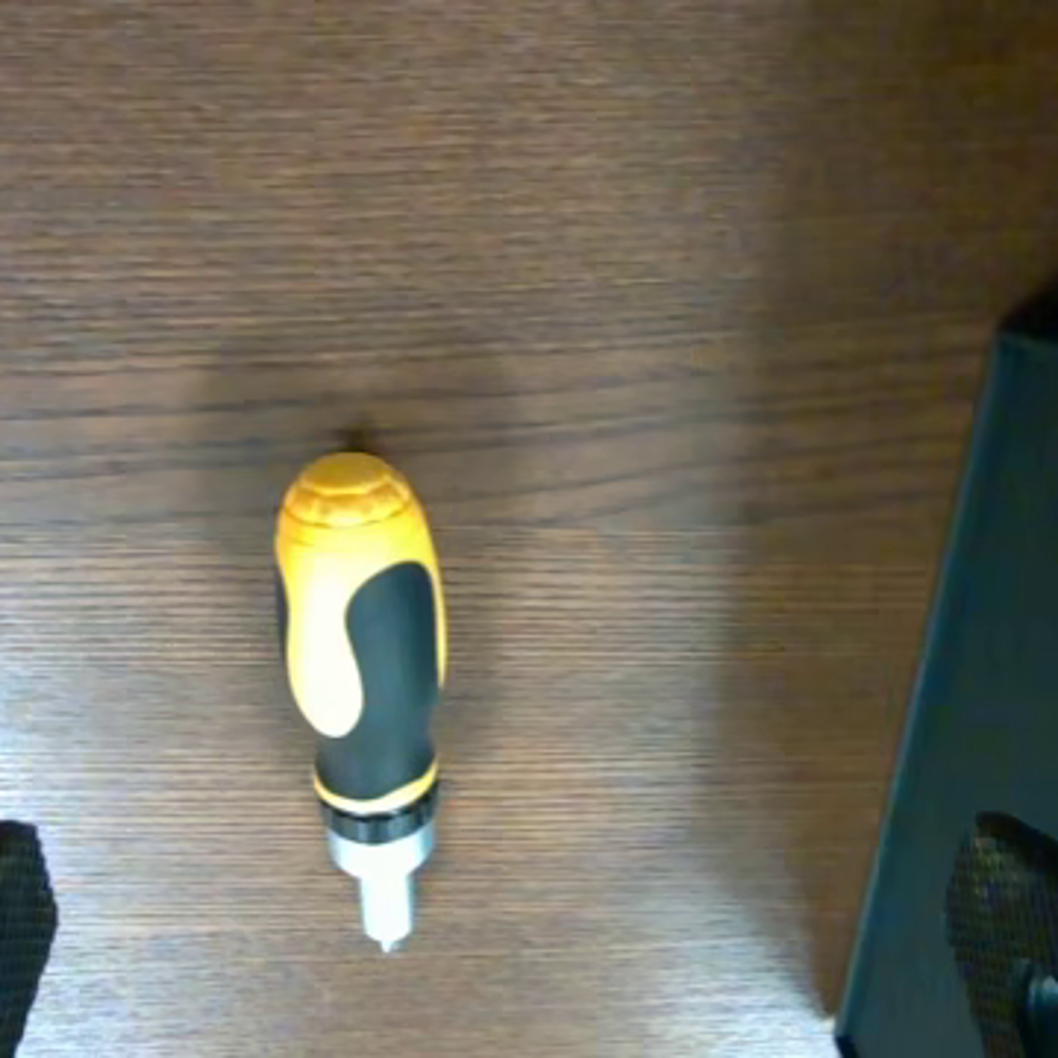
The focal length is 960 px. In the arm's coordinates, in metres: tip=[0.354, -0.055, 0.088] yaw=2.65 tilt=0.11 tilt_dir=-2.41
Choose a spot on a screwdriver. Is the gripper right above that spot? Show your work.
Screwdriver: at (357, 556)
Where the gripper would land: (482, 527)
Gap right in the image ≈ -0.021 m
Gap up in the image ≈ 0.006 m, ignoring height (the point only appears below the landing spot because of the viewpoint)
Image right, in the arm's axes = (cos(yaw), sin(yaw)) = (cos(2.65), sin(2.65)) = (-0.882, 0.472)
Image up, in the arm's axes = (-sin(yaw), cos(yaw)) = (-0.472, -0.882)
Move = gap right · image right + gap up · image up = -0.021 · (-0.882, 0.472) + 0.006 · (-0.472, -0.882) = (0.016, -0.015) m
Goal = tip + move = (0.354, -0.055) + (0.016, -0.015) = (0.370, -0.070) m
Length of the move = √(0.016² + (-0.015)²) = 0.022 m
Lined up (within 0.02 m)? 0.022 ≥ 0.02, so no
